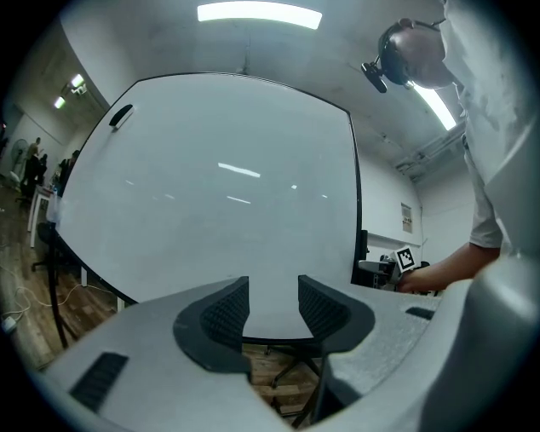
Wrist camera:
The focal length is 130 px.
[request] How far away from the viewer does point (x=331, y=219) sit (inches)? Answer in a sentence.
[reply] The distance between the lens and point (x=331, y=219) is 13.4 in.
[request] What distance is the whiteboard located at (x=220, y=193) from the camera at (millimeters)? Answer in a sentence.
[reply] The whiteboard located at (x=220, y=193) appears at a camera distance of 292 mm.
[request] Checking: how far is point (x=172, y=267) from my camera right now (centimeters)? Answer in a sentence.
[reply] Point (x=172, y=267) is at a depth of 24.5 cm.
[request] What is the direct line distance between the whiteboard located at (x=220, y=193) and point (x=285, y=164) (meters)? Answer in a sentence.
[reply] The whiteboard located at (x=220, y=193) and point (x=285, y=164) are 0.190 m apart.
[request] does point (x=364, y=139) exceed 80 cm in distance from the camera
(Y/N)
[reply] Y
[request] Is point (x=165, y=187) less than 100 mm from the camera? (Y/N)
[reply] N
